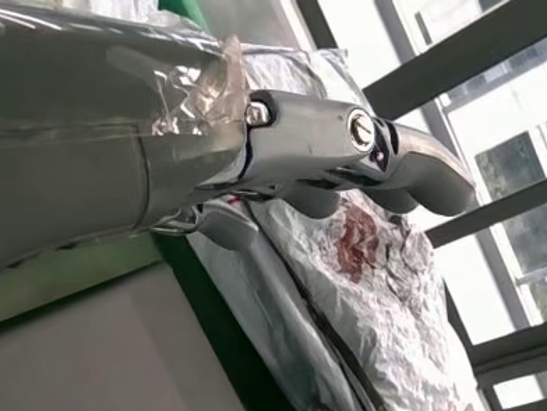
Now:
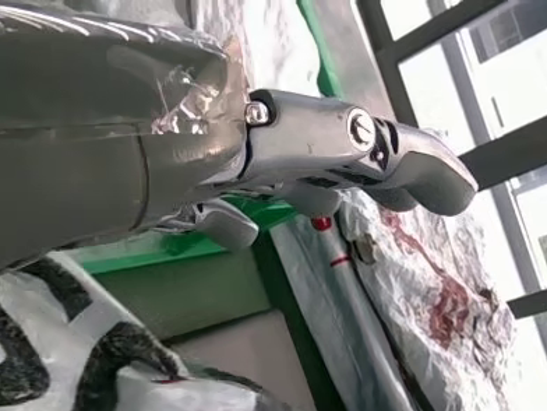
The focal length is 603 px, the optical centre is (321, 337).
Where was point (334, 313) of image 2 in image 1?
[233, 259]
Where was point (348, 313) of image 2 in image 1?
[247, 257]
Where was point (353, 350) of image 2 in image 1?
[259, 294]
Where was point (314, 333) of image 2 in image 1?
[216, 281]
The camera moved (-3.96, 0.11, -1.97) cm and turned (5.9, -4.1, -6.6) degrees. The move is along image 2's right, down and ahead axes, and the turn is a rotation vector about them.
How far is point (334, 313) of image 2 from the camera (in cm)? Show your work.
In image 1: (233, 259)
Lens distortion: small
Without the rotation = (233, 259) rotated by (-5.9, 4.1, 6.6) degrees = (283, 315)
Disparity in x = 283 − 334 = -51 px
Pixels from centre = 283 − 321 = -38 px
Depth = (focal length × move right − pixels from centre × move ahead) / disparity = (603 × (-3.96) − (-38) × (-1.97)) / (-51) = (-2387.88 − 74.86) / (-51) = -2462.74 / (-51) = 48.3 cm
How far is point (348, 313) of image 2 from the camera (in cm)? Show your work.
In image 1: (247, 257)
Lens distortion: small
Without the rotation = (247, 257) rotated by (-5.9, 4.1, 6.6) degrees = (297, 314)
Disparity in x = 297 − 348 = -51 px
Pixels from centre = 297 − 321 = -24 px
Depth = (focal length × move right − pixels from centre × move ahead) / disparity = (603 × (-3.96) − (-24) × (-1.97)) / (-51) = (-2387.88 − 47.28) / (-51) = -2435.16 / (-51) = 47.7 cm
